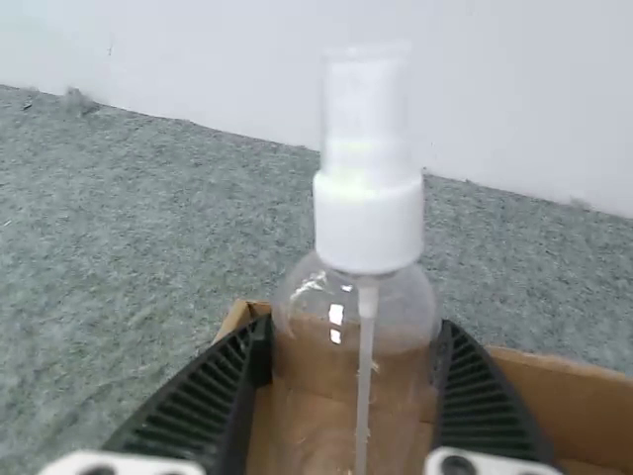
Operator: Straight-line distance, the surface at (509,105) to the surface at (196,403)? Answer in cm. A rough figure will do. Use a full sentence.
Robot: The distance separating the surface at (509,105) and the surface at (196,403) is roughly 29 centimeters.
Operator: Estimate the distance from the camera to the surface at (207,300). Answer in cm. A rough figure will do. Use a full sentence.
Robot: In camera coordinates, the surface at (207,300) has a depth of 23 centimeters.
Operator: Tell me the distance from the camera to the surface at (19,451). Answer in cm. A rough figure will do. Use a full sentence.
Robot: The surface at (19,451) lies at roughly 18 centimeters from the camera.
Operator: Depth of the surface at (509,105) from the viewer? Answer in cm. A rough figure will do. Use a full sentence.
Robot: By my estimate, the surface at (509,105) is 31 centimeters from the camera.
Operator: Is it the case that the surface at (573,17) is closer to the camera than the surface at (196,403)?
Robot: No
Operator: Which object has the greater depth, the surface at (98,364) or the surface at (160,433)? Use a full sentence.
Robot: Of the surface at (98,364) and the surface at (160,433), the one farther from the camera is the surface at (98,364).
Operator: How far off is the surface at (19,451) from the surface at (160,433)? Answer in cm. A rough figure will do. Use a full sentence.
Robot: distance from the surface at (160,433) to the surface at (19,451) is roughly 14 centimeters
